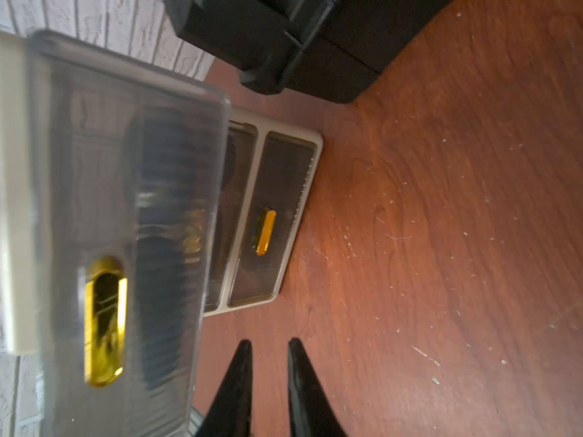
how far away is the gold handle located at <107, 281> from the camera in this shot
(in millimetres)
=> It's about 97 millimetres away.
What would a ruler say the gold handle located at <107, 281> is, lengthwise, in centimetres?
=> About 5.2 centimetres, I think.
